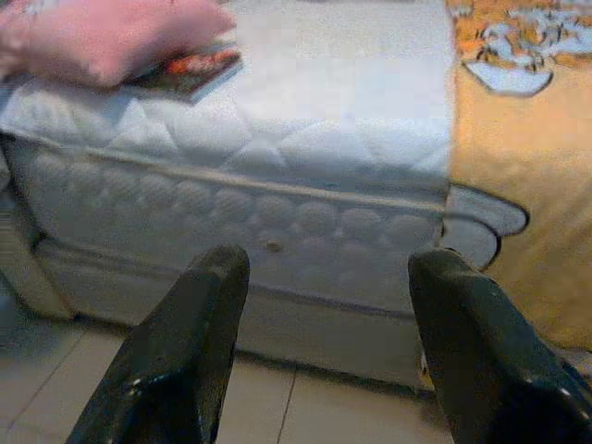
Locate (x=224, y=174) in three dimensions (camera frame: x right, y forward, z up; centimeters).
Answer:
(-11.6, 57.7, 7.6)

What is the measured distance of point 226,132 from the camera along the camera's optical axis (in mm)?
568

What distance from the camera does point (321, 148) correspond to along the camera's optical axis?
0.532 meters

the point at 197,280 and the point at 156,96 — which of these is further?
the point at 156,96

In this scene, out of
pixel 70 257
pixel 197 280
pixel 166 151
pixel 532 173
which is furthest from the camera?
pixel 70 257

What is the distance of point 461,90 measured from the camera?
564 millimetres

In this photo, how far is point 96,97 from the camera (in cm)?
62.2

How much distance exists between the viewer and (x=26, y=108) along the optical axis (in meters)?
0.625

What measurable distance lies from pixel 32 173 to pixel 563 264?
2.762 feet

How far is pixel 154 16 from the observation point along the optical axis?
0.665 metres

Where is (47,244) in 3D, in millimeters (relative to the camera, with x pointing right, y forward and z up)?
(-549, 814, -45)

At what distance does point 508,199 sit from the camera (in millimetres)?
475

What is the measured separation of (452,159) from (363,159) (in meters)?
0.117

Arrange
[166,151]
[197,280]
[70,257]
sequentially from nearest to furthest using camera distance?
[197,280] → [166,151] → [70,257]

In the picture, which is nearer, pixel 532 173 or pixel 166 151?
pixel 532 173

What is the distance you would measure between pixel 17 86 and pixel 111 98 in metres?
0.187

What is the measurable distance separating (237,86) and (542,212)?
1.622ft

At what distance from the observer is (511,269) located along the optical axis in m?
0.510

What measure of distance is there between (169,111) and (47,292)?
59.9 cm

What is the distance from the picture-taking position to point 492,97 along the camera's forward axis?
1.780ft

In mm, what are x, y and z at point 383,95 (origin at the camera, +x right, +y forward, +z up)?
(131, 589, 201)

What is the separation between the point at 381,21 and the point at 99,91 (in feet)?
2.451
